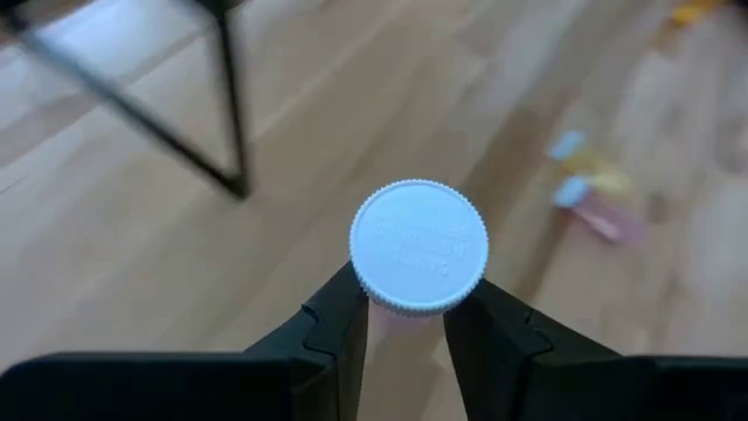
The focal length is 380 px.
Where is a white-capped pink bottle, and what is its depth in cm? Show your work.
Position in the image: (420, 248)
Endpoints: (348, 247), (487, 247)
Size in pixels = 487 - 348 = 139 px
True size ≈ 2.7 cm
Distance = focal length * true size / size in pixels = 380 * 2.7 / 139 = 7.4 cm
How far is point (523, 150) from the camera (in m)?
0.32
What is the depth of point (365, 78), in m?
0.30
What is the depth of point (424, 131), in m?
0.30
